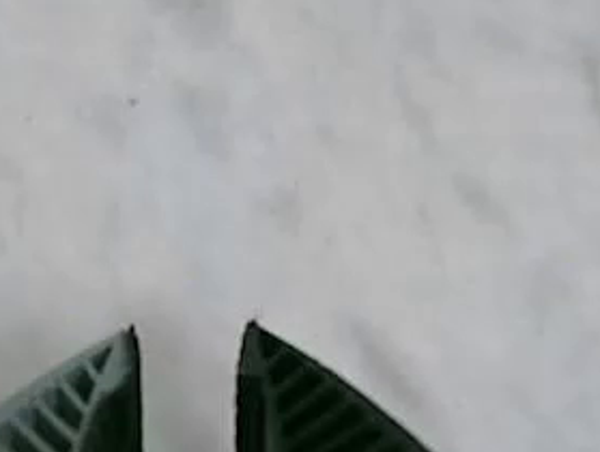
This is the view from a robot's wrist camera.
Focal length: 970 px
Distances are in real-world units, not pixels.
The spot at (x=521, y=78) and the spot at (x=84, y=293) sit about 8cm from each other.
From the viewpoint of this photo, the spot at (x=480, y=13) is 17cm away.
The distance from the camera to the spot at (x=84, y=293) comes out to 17cm.
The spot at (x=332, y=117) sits 17cm from the camera.
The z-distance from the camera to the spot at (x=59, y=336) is 17cm.
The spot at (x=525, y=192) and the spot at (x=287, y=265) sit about 4cm from each other.
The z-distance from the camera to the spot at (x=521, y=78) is 17cm.
